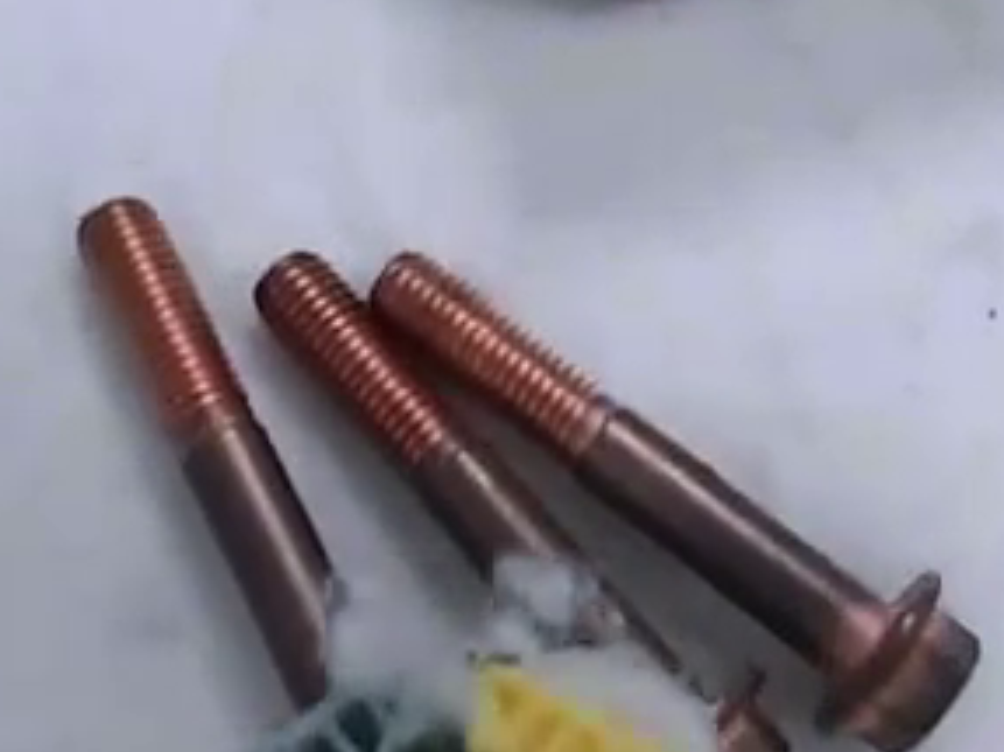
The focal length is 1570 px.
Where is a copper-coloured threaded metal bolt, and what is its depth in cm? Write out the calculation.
Position in the image: (236, 473)
Edge pixels: (109, 205), (327, 667)
Size in the image = sqrt((327 - 109)^2 + (667 - 205)^2) = 511 px
True size: about 5.6 cm
Distance = focal length * true size / size in the image = 1570 * 5.6 / 511 = 17.2 cm
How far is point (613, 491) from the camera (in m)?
0.168
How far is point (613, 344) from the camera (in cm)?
18.0
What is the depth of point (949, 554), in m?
0.177
